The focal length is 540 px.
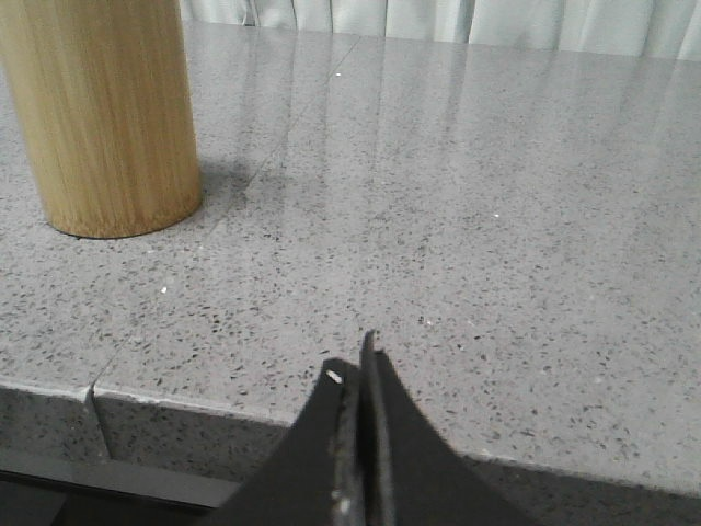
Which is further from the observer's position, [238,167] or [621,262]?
[238,167]

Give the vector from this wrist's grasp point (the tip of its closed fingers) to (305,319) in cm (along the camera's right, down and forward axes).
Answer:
(-2.0, -0.3, 10.8)

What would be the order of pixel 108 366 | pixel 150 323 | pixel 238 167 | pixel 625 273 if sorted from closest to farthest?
pixel 108 366, pixel 150 323, pixel 625 273, pixel 238 167

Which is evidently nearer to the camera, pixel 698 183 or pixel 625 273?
pixel 625 273

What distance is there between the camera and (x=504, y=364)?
0.679ft

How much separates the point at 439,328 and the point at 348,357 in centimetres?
4.2

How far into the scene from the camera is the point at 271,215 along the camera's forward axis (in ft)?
0.979

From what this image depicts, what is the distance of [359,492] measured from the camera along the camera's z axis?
0.100 m

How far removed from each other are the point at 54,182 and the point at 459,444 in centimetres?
21.5

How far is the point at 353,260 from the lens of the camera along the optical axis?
264 mm

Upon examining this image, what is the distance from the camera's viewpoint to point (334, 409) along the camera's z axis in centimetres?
9.0

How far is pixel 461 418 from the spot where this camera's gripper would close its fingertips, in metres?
0.081

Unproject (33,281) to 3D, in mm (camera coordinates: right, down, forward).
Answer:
(-137, 13, 239)

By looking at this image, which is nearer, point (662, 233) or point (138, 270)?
point (138, 270)

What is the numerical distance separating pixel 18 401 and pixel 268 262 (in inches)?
4.47

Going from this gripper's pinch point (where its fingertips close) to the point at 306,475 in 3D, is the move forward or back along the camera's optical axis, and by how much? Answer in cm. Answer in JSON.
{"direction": "back", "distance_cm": 4.5}

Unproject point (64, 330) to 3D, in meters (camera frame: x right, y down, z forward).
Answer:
(-0.111, 0.031, 0.213)

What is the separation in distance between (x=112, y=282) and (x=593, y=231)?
0.246 m

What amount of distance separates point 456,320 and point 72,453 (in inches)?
6.17

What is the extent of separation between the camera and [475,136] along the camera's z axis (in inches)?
16.36

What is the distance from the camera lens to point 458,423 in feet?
0.598

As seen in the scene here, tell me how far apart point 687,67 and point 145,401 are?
2.328 feet

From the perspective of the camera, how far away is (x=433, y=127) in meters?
0.428

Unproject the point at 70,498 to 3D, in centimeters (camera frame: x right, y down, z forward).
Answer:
(-11.2, 10.0, 22.0)

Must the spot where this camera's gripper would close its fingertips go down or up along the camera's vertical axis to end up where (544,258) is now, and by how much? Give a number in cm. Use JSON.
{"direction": "up", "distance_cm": 2.8}

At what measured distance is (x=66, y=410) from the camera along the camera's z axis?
7.50 inches

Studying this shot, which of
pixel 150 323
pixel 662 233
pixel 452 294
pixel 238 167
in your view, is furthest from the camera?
pixel 238 167
